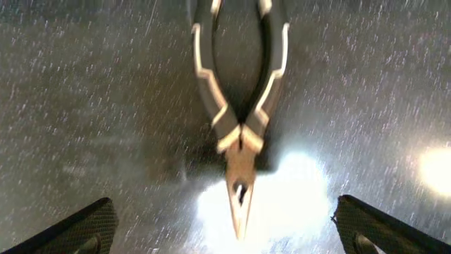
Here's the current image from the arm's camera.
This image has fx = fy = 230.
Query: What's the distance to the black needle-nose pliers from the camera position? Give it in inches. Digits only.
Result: 5.4
